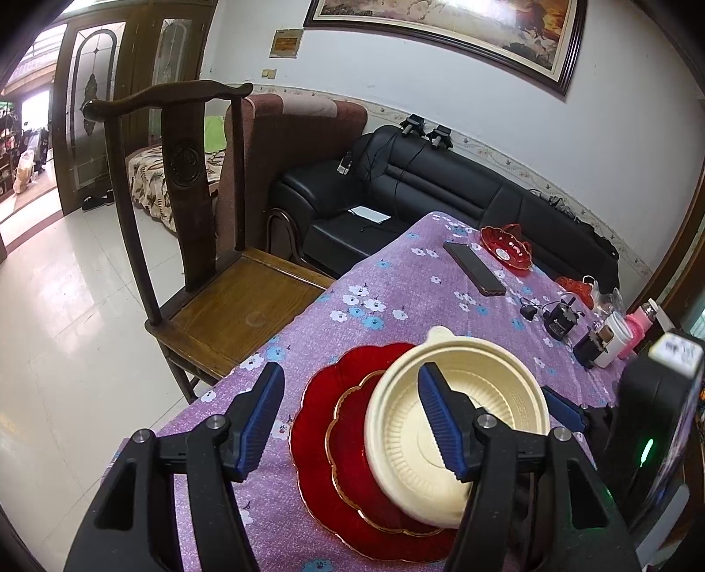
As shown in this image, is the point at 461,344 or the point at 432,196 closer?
the point at 461,344

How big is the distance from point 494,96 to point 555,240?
3.066 ft

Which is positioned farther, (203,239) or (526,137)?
(526,137)

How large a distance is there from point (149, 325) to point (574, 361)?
937 millimetres

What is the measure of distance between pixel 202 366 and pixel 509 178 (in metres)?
1.783

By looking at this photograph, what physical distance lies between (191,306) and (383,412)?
600 millimetres

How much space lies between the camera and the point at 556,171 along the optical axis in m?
1.203

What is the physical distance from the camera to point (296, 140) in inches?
46.10

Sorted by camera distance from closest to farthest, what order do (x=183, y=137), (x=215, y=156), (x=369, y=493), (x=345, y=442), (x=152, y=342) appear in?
1. (x=369, y=493)
2. (x=345, y=442)
3. (x=183, y=137)
4. (x=152, y=342)
5. (x=215, y=156)

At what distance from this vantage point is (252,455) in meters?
0.068

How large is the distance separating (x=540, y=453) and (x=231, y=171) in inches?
52.04

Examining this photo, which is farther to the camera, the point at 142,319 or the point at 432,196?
the point at 432,196

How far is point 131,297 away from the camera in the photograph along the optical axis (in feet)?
3.572

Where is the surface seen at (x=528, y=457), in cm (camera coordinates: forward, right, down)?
(5.8, 5.5, 5.2)

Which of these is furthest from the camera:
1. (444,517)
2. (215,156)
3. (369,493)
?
(215,156)

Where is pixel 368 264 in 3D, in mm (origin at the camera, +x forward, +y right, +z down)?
(420, 25, -33)

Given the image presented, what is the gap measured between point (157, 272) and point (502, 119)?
7.275ft

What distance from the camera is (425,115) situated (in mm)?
1444

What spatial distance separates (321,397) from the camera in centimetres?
20.3

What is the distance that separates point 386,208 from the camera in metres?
1.489

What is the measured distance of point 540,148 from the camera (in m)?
1.194

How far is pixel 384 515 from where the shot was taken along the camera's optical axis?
14.7cm

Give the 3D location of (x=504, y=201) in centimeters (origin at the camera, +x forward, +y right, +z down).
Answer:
(126.9, 82.7, -46.9)
